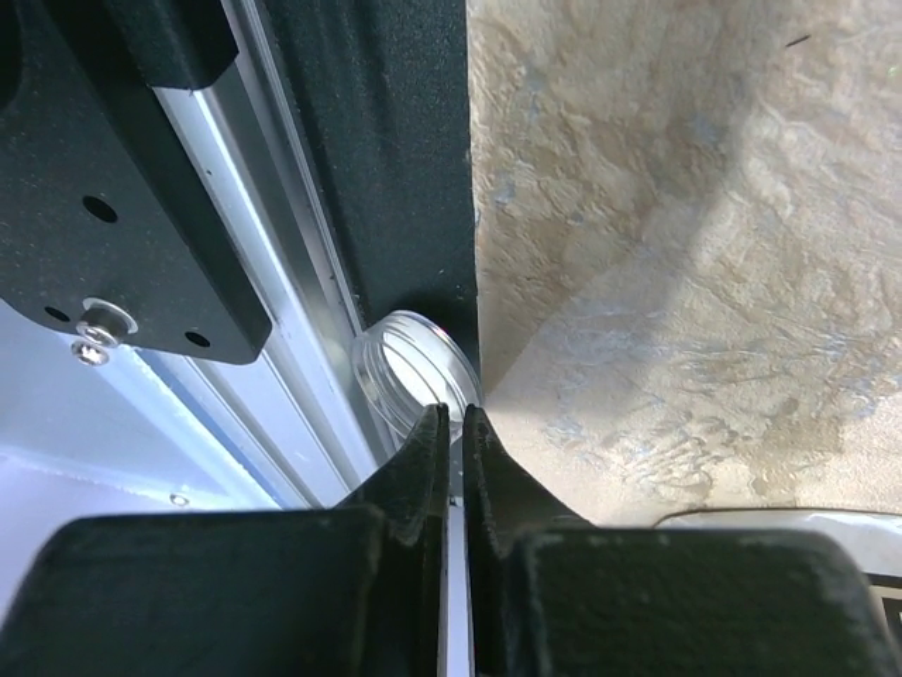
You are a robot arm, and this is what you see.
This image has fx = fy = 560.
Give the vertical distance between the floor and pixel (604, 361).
0.0 inches
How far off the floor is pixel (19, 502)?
0.8 inches
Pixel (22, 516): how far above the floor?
1.1 inches
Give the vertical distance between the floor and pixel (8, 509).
1.0 inches
